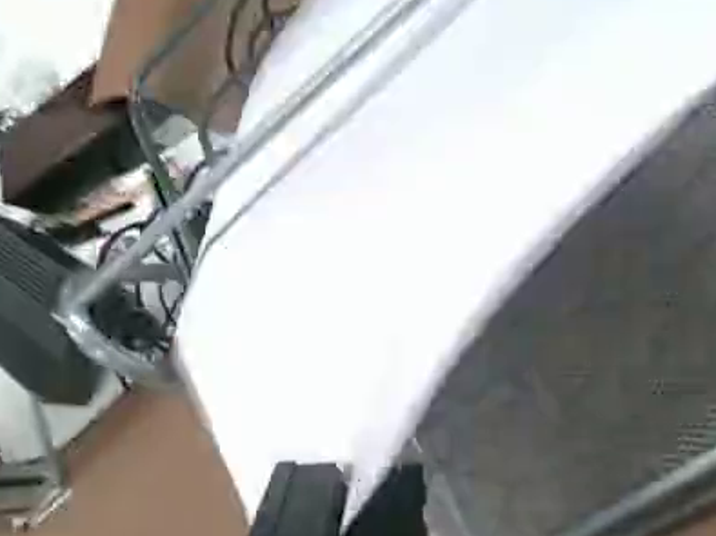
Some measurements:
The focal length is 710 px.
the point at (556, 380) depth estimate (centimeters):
43.7
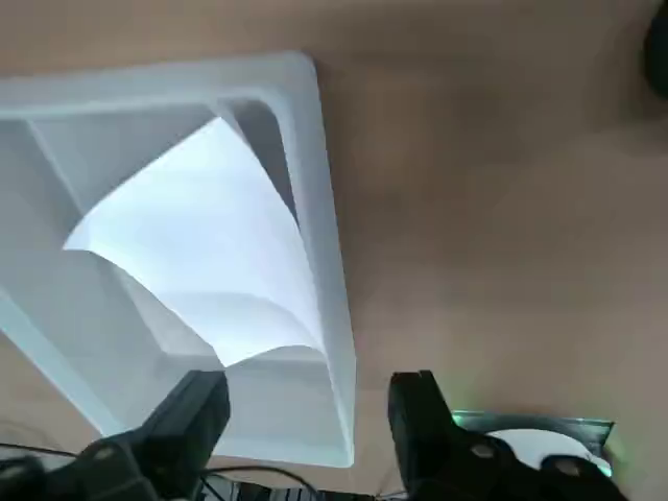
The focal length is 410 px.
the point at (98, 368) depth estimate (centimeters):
37.2
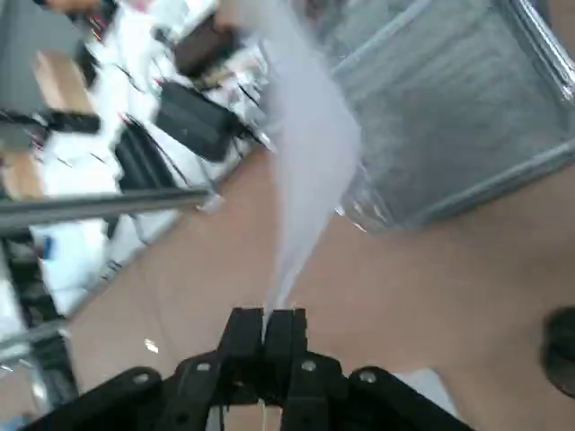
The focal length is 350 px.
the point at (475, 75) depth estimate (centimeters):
49.9
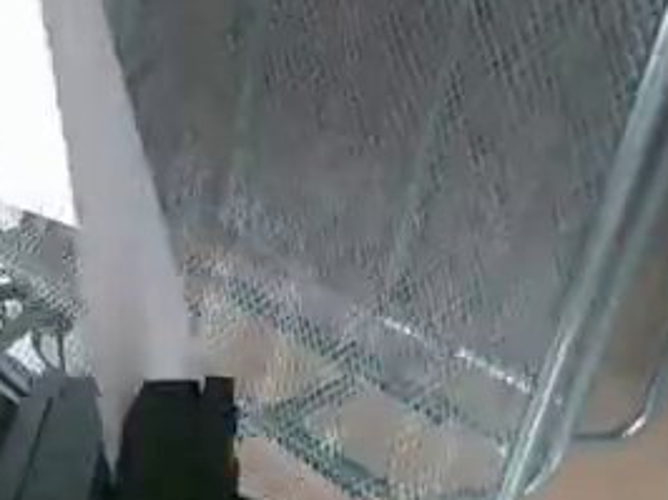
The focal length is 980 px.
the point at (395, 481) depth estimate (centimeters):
37.4
